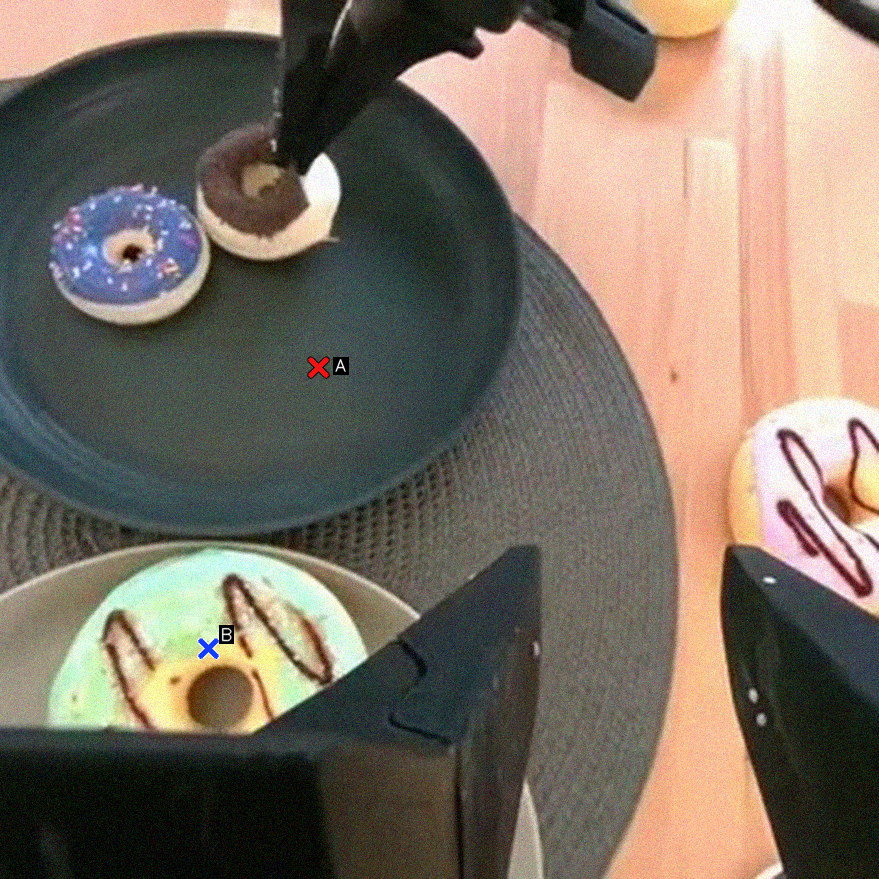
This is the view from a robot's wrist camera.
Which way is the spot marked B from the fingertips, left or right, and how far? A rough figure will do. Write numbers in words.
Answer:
ten centimetres to the left
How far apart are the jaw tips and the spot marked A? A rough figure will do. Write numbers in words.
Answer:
twenty centimetres
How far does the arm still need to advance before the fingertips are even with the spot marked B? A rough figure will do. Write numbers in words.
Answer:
eight centimetres
